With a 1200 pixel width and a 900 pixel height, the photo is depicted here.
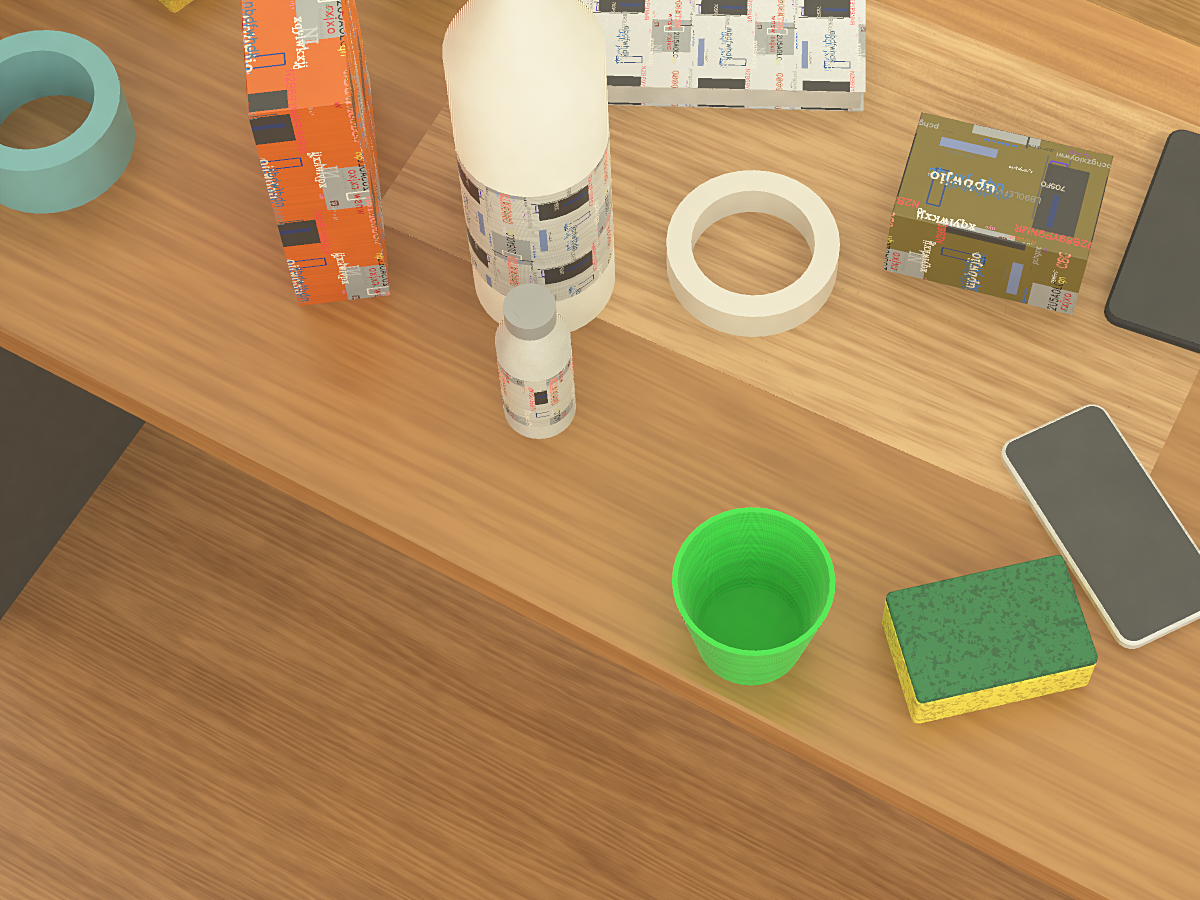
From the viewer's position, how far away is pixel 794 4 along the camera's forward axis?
1.578 m

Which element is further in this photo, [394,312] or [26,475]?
[26,475]

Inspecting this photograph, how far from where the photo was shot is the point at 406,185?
1.546m

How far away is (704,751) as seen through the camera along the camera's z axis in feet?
6.966

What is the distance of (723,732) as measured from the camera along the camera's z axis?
2.131 metres

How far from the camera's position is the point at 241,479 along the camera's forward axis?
2.260 m

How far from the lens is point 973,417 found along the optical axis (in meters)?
1.458

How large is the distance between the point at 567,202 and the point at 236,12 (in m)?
0.365

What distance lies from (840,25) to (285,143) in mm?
407

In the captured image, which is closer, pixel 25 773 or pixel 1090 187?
pixel 1090 187

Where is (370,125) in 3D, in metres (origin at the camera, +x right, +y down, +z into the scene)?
(-0.143, -0.202, 1.515)

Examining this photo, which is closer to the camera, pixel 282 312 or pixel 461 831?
pixel 282 312

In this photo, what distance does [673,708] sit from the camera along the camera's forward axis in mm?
2142

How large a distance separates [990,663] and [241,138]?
594mm

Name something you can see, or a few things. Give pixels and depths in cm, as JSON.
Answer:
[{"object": "box", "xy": [996, 212], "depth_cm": 144.8}]

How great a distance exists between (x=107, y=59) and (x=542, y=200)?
351 millimetres

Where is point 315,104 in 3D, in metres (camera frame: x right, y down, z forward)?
(-0.156, -0.189, 1.328)

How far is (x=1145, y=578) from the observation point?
1.397 meters
